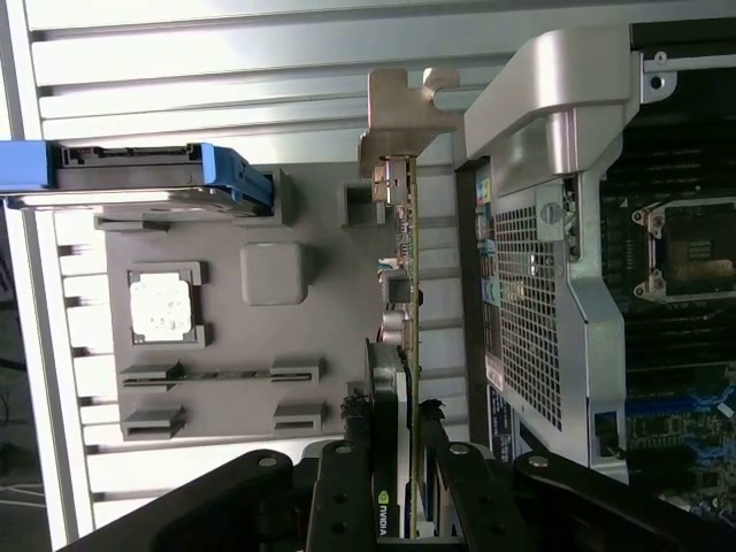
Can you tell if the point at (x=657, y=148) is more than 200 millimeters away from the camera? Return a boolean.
true
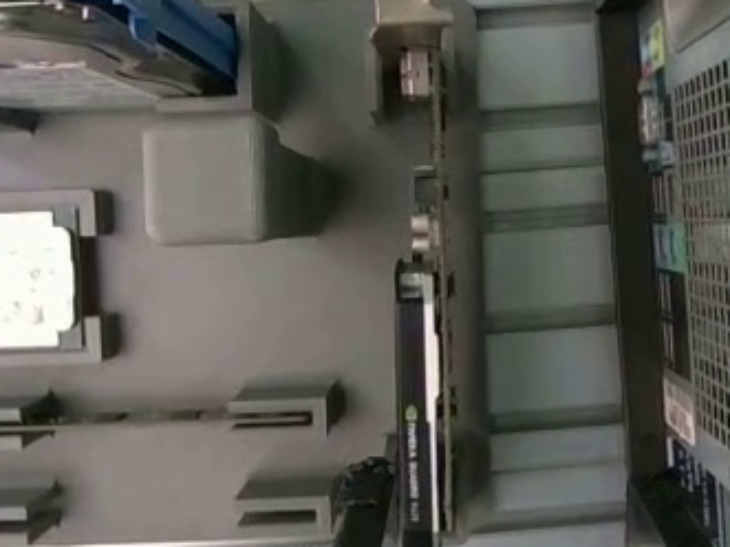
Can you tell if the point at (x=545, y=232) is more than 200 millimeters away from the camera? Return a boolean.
true
